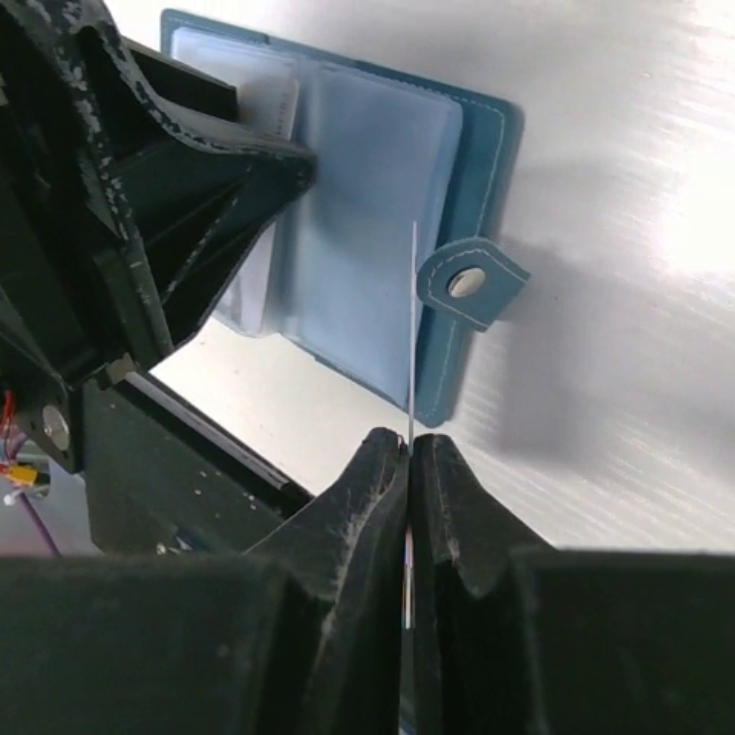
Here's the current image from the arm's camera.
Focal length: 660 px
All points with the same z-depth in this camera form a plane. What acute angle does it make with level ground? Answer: 46°.
